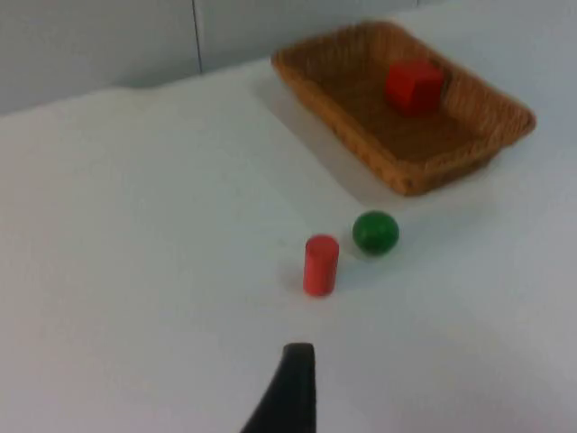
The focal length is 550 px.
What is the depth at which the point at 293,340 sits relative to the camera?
470 mm

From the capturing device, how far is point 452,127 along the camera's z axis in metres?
0.683

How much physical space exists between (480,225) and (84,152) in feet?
1.482

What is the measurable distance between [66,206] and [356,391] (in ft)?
1.166

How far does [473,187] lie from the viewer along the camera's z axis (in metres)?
0.617

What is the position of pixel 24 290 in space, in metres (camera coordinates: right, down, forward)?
(-0.240, 0.058, 0.502)

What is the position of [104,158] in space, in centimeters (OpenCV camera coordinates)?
(-21.7, -7.9, 64.1)

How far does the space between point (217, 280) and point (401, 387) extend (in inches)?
7.46

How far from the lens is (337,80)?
0.758 meters

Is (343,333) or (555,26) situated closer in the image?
(343,333)

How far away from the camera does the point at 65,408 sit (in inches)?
16.67

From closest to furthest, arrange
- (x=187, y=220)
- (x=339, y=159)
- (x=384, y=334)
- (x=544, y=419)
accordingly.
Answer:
(x=544, y=419) < (x=384, y=334) < (x=187, y=220) < (x=339, y=159)

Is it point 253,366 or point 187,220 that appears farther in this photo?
point 187,220

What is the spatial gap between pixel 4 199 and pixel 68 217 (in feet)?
0.255

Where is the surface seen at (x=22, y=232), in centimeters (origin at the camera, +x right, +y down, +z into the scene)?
(-26.7, 0.6, 55.4)

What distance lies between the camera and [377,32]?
76.7 centimetres

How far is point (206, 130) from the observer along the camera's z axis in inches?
27.06

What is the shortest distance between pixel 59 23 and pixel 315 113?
324 millimetres

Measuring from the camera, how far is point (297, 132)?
0.687 meters

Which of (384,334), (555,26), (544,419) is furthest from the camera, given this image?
(555,26)

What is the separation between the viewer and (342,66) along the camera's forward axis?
766mm

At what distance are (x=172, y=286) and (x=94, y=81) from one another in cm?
36.7

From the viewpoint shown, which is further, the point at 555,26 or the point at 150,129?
the point at 555,26
